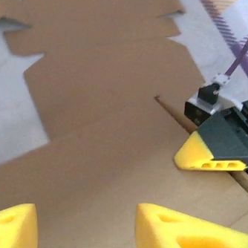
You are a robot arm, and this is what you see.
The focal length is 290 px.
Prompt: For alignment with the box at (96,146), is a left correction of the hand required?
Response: no

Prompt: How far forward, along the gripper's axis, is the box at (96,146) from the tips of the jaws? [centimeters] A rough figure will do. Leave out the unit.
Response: 19

